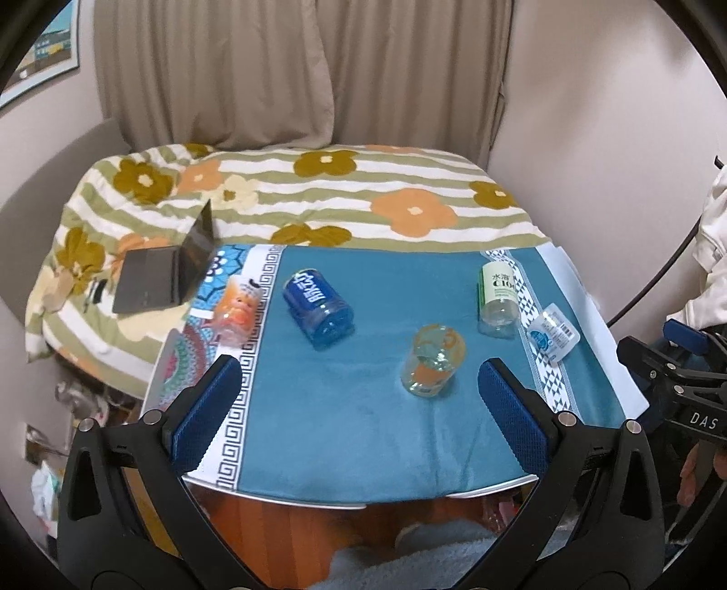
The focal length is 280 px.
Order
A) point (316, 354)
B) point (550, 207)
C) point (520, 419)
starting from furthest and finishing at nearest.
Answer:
point (550, 207), point (316, 354), point (520, 419)

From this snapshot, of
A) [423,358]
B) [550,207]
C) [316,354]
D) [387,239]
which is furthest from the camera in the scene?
[550,207]

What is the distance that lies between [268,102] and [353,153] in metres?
0.52

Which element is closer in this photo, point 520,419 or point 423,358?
point 520,419

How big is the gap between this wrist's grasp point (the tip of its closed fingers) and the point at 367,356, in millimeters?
240

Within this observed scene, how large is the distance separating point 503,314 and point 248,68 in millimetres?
1395

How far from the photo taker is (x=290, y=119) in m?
1.18

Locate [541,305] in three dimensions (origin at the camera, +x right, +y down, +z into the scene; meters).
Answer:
(0.326, 0.047, 0.430)

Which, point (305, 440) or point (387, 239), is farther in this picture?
point (387, 239)

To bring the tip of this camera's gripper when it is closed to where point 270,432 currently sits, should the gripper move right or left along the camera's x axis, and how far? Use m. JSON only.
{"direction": "left", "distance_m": 0.107}

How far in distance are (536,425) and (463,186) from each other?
114.0 cm

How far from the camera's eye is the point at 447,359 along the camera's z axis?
0.27 metres

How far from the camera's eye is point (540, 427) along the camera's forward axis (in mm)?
63

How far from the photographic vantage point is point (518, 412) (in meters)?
0.08

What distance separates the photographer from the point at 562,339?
32.0 centimetres

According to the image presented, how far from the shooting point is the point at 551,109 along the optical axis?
80.2cm

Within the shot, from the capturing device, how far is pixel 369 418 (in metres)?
0.30

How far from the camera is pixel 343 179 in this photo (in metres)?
1.01

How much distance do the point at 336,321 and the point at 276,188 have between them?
793mm

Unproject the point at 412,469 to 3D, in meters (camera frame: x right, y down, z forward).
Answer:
(0.058, 0.214, 0.259)

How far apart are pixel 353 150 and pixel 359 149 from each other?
0.212 feet

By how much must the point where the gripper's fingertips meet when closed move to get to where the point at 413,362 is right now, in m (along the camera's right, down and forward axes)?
(0.057, 0.055, 0.159)

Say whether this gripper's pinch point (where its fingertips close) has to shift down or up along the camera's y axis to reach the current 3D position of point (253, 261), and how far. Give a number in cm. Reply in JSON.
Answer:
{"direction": "up", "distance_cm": 6.7}

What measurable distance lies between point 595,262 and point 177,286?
1343 millimetres

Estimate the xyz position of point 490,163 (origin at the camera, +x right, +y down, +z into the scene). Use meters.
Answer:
(0.726, -0.659, 1.361)

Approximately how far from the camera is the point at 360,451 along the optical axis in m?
0.27
